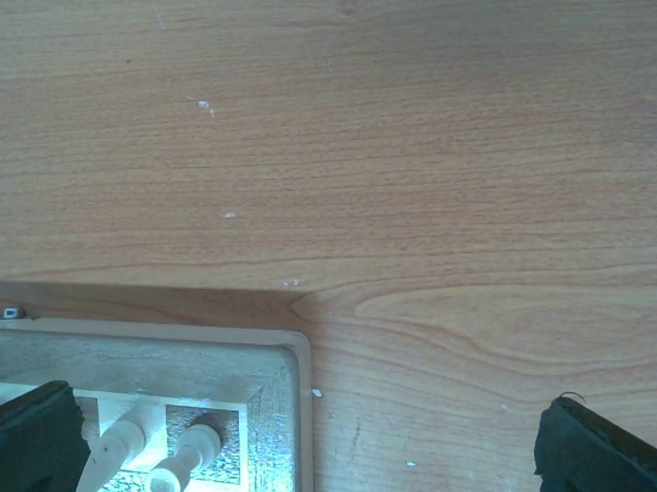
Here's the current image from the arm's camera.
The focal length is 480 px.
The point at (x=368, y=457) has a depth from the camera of 20 cm.
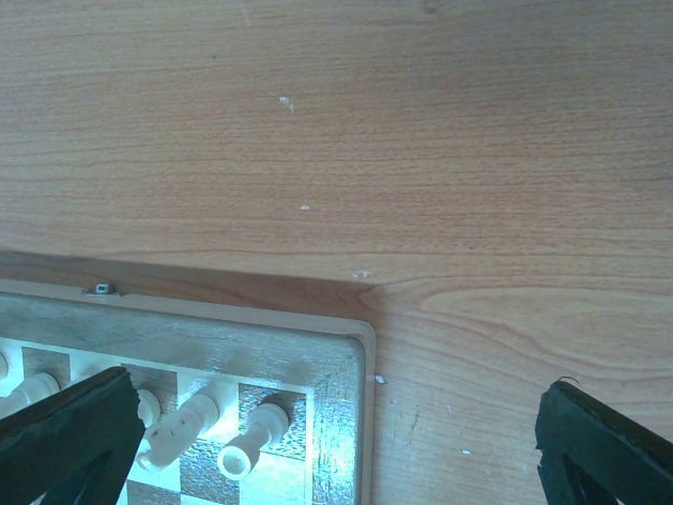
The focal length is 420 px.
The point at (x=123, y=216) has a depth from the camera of 21 cm.
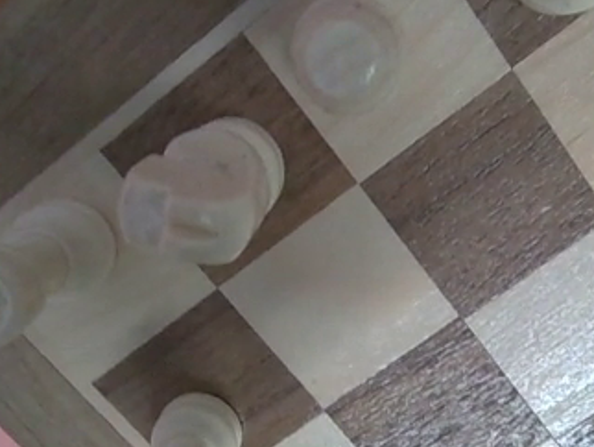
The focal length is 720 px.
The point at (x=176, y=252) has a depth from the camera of 9 cm.
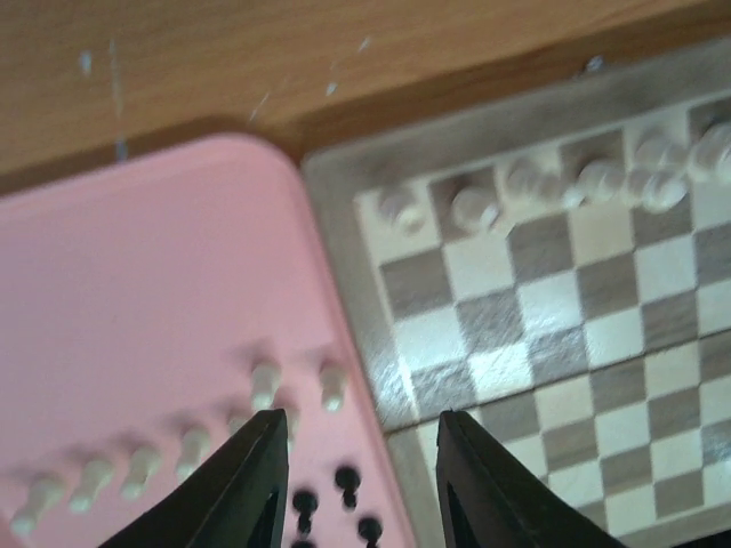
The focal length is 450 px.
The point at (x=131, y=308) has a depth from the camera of 22 cm.
